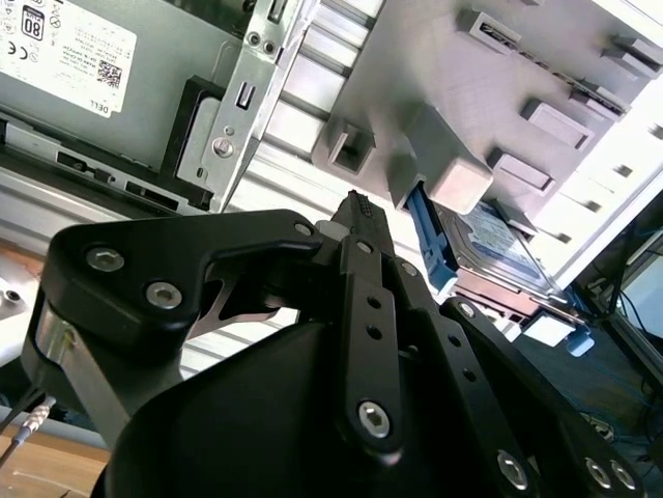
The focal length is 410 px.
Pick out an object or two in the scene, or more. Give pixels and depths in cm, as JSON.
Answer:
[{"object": "stand", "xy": [466, 93], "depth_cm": 33.3}]

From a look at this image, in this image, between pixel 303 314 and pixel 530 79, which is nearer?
pixel 303 314

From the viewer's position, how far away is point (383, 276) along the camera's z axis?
12.7 cm

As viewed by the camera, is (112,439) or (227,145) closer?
(112,439)

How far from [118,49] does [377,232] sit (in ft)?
0.469

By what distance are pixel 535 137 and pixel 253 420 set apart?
0.360 metres

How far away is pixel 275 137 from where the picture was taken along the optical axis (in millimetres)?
360

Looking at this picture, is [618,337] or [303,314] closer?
[303,314]

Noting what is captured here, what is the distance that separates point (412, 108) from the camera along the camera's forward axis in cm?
34.0

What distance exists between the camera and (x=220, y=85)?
0.186m

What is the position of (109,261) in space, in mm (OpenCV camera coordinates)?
(-42, 3, 78)

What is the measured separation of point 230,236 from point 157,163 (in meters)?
0.129

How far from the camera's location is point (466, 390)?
8.1 centimetres

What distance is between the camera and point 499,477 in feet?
0.209

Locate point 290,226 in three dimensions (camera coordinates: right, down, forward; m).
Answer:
(-0.011, -0.005, 0.116)

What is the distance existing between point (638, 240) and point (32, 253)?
53.61 inches

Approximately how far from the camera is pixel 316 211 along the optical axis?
1.304 feet

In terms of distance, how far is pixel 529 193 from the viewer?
37.5 centimetres
